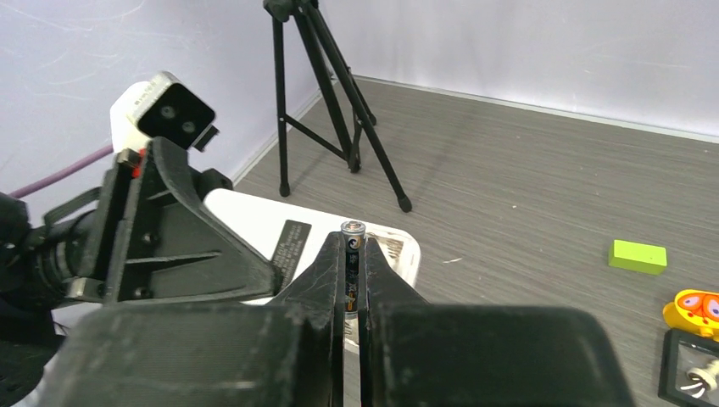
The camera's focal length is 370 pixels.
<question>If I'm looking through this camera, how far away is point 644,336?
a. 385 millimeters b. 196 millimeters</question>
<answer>a.</answer>
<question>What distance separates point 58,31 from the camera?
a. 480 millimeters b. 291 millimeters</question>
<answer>a.</answer>
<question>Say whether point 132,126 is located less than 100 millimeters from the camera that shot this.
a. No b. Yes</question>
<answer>a.</answer>
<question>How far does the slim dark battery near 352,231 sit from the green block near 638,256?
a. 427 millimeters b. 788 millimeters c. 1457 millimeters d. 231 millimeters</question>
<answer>a.</answer>
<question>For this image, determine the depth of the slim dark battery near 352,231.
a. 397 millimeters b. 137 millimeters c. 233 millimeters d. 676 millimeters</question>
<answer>b.</answer>
